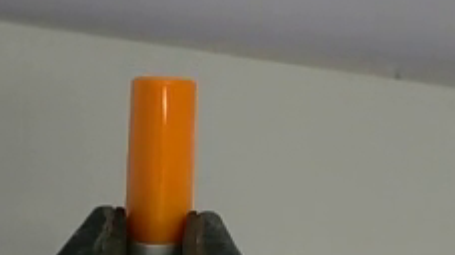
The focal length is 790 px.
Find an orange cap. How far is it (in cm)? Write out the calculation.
Position in the image: (163, 109)
Endpoints: (158, 244), (164, 79)
Size in pixels = sqrt((164 - 158)^2 + (244 - 79)^2) = 165 px
Real size: about 2.9 cm
Depth = focal length * real size / size in pixels = 790 * 2.9 / 165 = 13.9 cm
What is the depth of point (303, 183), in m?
0.384
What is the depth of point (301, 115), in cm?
40.8
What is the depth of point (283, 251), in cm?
36.0
